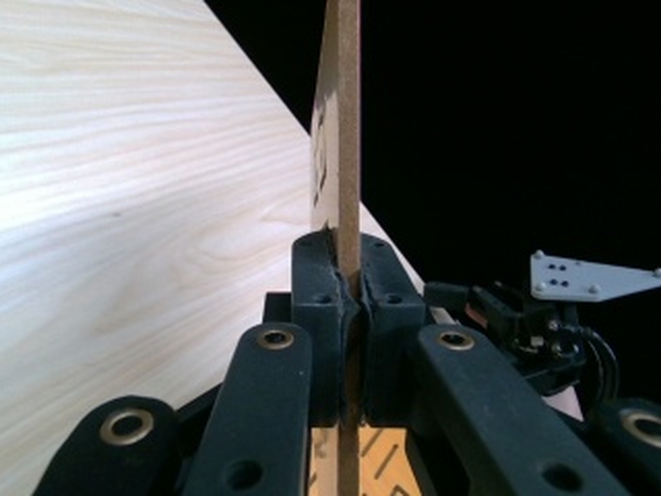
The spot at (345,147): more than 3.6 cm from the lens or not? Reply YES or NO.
YES
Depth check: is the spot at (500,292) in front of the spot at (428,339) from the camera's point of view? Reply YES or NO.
NO
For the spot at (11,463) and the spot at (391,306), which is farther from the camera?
The spot at (11,463)
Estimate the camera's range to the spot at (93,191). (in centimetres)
26.0 cm
